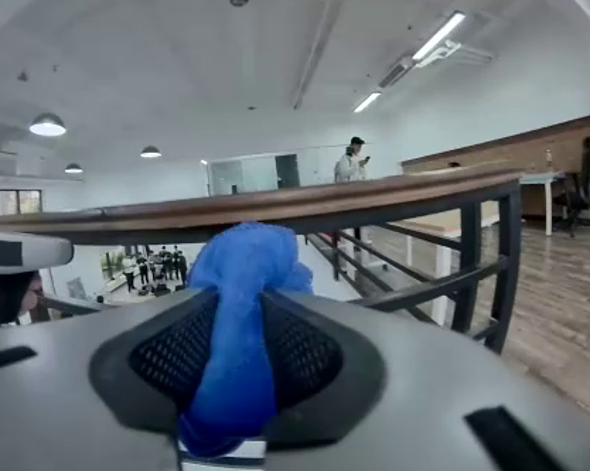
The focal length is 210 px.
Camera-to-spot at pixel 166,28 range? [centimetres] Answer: 181cm
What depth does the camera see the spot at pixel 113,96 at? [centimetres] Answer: 300cm
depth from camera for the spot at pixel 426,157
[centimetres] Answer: 525cm
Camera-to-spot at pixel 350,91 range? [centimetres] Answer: 507cm
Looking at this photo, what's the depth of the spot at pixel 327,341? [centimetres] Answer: 10cm
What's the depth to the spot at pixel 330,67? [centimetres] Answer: 377cm
